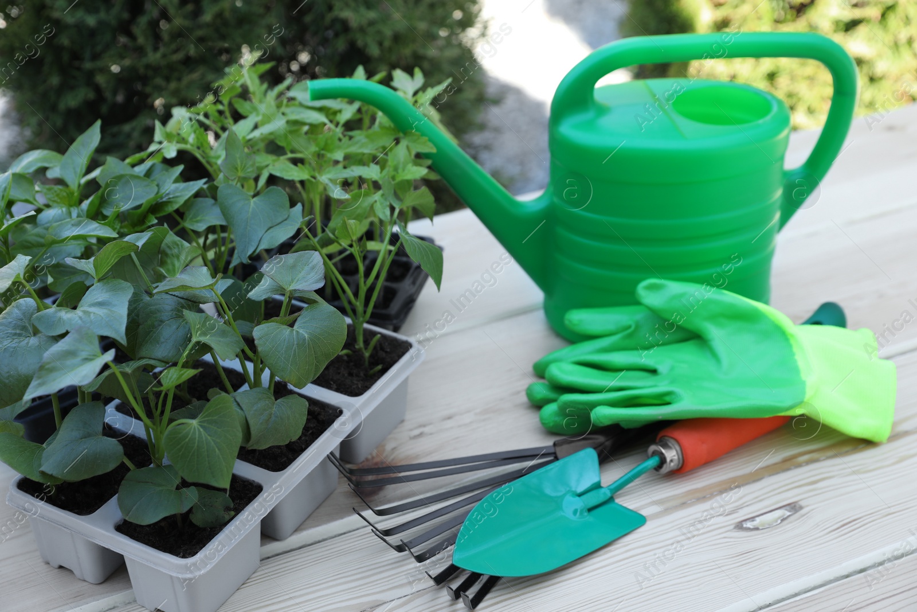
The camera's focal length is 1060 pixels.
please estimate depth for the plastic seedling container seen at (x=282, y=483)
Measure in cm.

62.5 cm.

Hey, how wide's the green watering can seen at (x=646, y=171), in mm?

171 mm.

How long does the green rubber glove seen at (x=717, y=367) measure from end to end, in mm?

241 mm.

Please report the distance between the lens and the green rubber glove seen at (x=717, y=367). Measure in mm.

727 mm.

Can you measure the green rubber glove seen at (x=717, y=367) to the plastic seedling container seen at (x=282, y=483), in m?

0.304 m.

